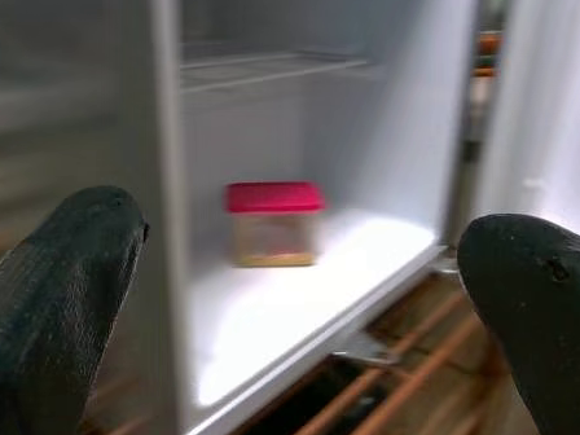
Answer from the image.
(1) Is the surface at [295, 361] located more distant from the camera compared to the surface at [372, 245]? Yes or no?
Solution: no
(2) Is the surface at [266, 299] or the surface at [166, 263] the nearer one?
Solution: the surface at [166, 263]
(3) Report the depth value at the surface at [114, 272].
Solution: about 3.5 in
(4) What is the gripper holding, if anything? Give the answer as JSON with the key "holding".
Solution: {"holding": null}
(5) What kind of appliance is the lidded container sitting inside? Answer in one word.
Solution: Refrigerator
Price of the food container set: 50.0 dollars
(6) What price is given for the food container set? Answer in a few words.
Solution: 50.0 dollars
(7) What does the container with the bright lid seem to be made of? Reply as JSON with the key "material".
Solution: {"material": "plastic"}
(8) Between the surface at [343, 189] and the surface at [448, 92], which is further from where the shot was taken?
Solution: the surface at [343, 189]
